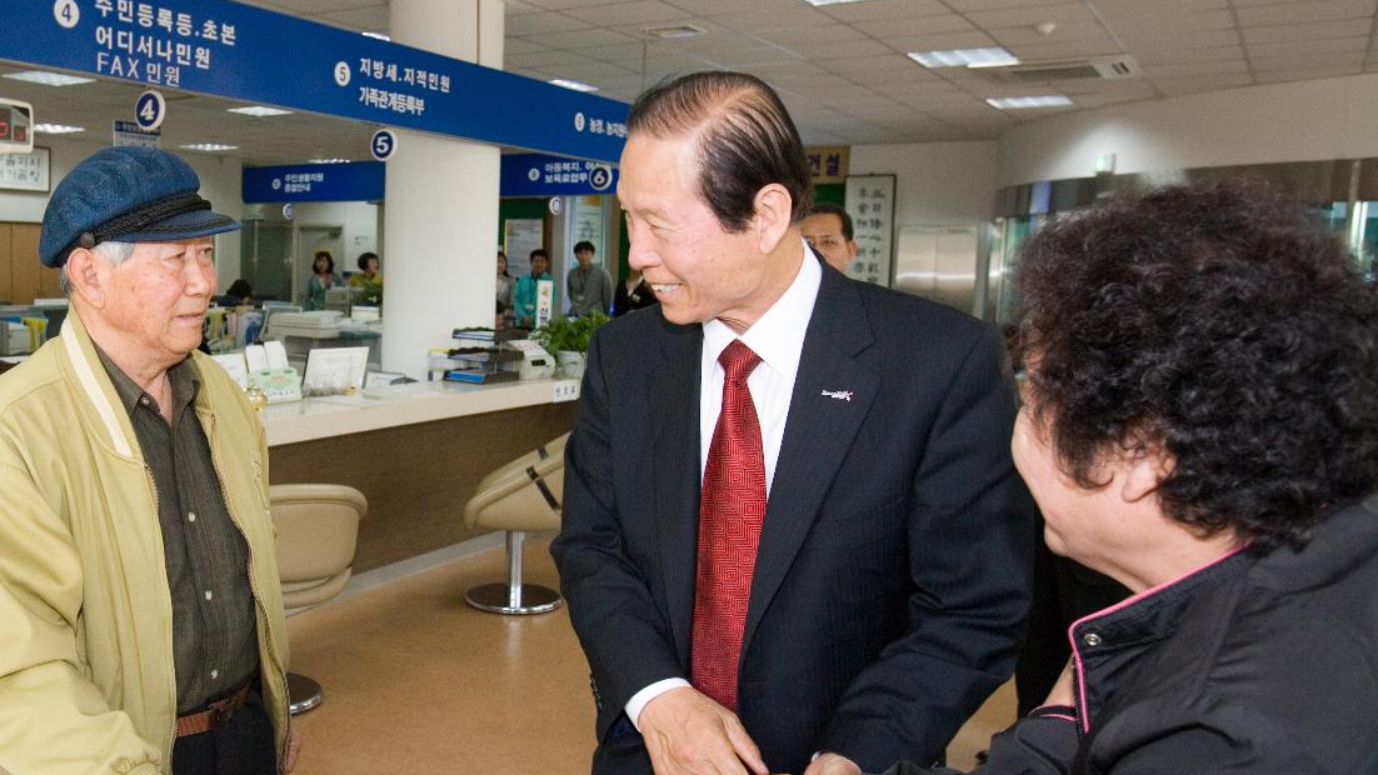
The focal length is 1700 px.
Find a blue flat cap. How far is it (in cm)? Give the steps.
Position in the image: (126, 204)
Edge pixels: (41, 216), (238, 221)
Span in the image = √((238 - 41)² + (221 - 216)²) = 197 px
True span ≈ 25.3 cm
Depth = focal length · true span / span in the image = 1700 · 25.3 / 197 = 218.3 cm
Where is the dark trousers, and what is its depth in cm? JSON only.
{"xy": [236, 770], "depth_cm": 234.8}
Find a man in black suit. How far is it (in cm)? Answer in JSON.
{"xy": [770, 553], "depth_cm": 205.3}
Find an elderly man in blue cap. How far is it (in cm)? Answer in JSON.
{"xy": [126, 545], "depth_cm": 212.6}
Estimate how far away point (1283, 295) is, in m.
1.394
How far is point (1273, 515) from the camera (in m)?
1.400
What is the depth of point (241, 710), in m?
2.362
